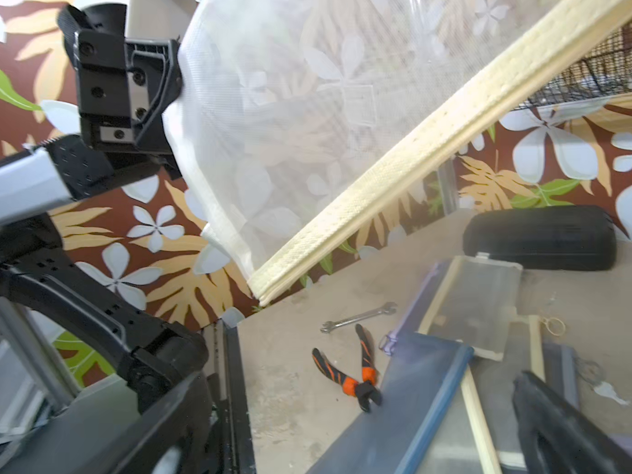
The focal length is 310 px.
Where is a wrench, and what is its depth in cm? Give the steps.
Location: (387, 309)
Edge pixels: (320, 330), (396, 306)
Apparent size = √((396 - 320)² + (330 - 306)²) = 80 px
Real size ≈ 15.1 cm
Distance from the camera = focal length × real size / apparent size = 310 × 15.1 / 80 = 58.5 cm
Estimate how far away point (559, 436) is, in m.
0.07
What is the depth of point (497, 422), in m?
0.33
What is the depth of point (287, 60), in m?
0.14
